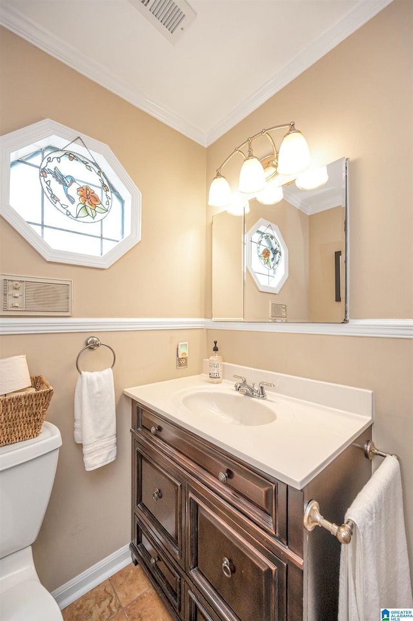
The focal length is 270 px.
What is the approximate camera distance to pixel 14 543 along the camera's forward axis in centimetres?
91

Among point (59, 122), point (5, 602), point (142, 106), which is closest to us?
point (5, 602)

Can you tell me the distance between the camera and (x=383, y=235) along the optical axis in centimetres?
101

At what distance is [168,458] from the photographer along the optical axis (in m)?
1.11

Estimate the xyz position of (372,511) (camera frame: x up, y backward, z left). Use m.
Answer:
(-0.55, -0.73, -0.45)

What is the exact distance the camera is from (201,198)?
1781 millimetres

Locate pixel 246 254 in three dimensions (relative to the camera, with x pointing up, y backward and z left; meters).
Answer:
(0.32, -1.52, -0.23)

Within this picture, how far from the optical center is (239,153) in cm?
150

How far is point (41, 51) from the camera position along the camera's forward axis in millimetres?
1164

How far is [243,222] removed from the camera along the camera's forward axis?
1.54m

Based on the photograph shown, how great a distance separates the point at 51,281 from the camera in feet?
3.85

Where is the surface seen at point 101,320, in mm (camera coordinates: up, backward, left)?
(-51, -1318, 519)

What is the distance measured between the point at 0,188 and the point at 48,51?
681mm

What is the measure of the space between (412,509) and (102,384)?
4.23 feet

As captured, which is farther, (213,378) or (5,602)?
(213,378)

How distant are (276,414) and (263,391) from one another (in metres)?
0.18

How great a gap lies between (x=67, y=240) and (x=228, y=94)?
3.88ft

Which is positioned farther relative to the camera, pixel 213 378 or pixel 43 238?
pixel 213 378

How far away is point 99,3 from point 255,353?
1652 mm

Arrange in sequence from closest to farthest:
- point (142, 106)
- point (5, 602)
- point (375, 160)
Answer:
point (5, 602), point (375, 160), point (142, 106)

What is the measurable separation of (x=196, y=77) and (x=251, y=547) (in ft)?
6.55

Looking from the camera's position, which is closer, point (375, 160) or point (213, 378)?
point (375, 160)

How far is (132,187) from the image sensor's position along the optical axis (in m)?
1.45
